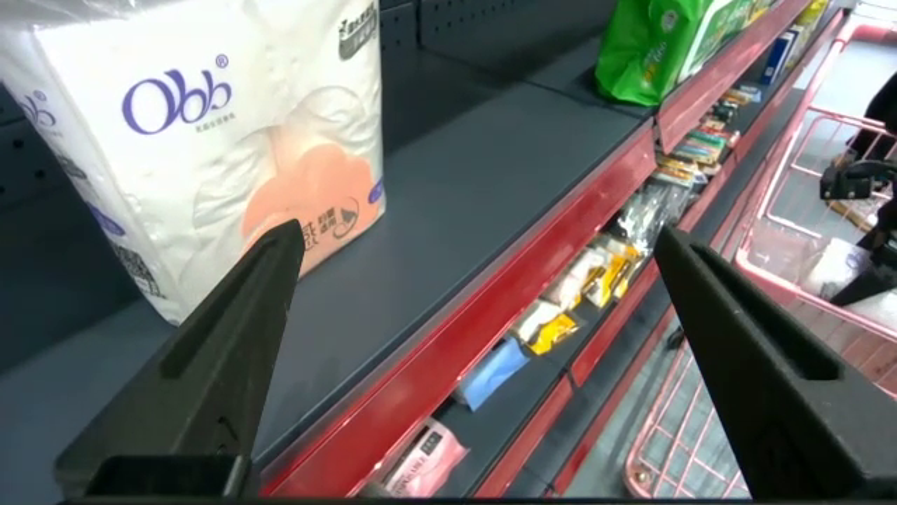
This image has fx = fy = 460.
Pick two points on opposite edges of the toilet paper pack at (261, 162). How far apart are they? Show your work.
Real size ≈ 16.0 cm
Edges: (60, 162), (381, 162)
Size in pixels = 381 − 60 = 321 px
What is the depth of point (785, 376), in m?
0.078
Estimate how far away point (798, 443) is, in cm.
7.4
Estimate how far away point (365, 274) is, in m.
0.302
